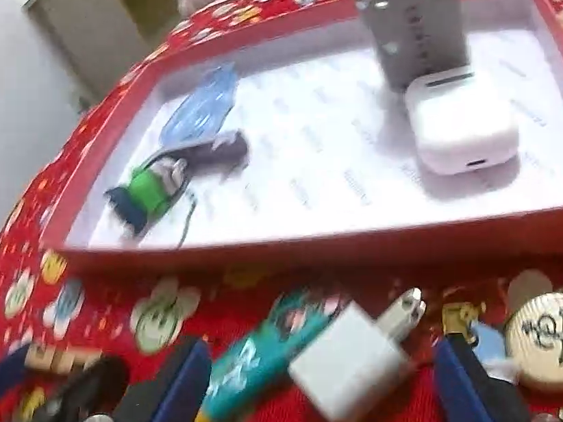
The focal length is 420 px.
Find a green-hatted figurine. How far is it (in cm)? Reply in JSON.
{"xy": [153, 187], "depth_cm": 21.9}
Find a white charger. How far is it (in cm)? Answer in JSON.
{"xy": [355, 363], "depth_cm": 11.8}
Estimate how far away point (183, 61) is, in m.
0.29
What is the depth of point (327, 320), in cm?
14.6
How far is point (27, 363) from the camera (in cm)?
18.7
